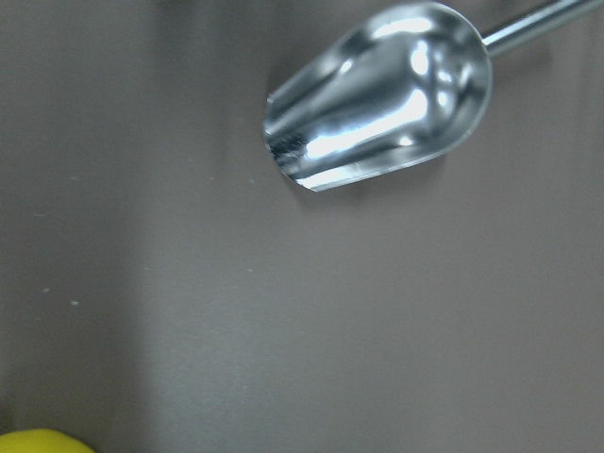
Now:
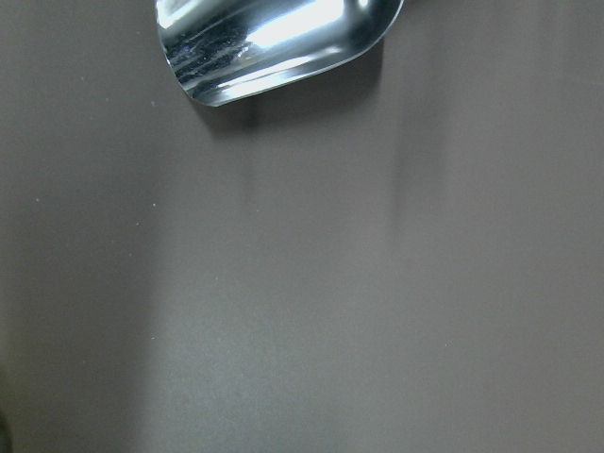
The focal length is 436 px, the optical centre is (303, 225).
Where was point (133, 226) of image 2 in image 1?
[228, 288]
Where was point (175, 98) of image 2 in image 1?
[270, 177]
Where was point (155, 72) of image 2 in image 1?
[254, 152]
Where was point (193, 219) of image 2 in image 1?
[281, 282]
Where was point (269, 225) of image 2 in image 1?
[345, 287]
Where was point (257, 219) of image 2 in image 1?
[335, 282]
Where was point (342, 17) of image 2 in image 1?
[424, 117]
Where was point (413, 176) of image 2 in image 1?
[468, 246]
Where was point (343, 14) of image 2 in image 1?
[425, 114]
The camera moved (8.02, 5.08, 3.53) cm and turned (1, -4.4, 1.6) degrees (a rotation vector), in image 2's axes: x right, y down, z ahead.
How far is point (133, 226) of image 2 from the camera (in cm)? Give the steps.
In image 1: (228, 288)
Lens distortion: small
Without the rotation = (228, 288) rotated by (-1, 4.4, -1.6) degrees = (264, 297)
Shift in x = 264 - 133 = 131 px
Pixels from centre = 264 - 303 = -39 px
Depth = (focal length * move right - pixels from centre * move ahead) / shift = (436 * 8.02 - (-39) * 3.53) / 131 = (3496.72 - (-137.67)) / 131 = 3634.39 / 131 = 27.7 cm
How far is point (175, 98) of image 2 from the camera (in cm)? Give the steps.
In image 1: (270, 177)
Lens distortion: small
Without the rotation = (270, 177) rotated by (-1, 4.4, -1.6) degrees = (302, 185)
Shift in x = 302 - 175 = 127 px
Pixels from centre = 302 - 303 = -1 px
Depth = (focal length * move right - pixels from centre * move ahead) / shift = (436 * 8.02 - (-1) * 3.53) / 127 = (3496.72 - (-3.53)) / 127 = 3500.25 / 127 = 27.6 cm
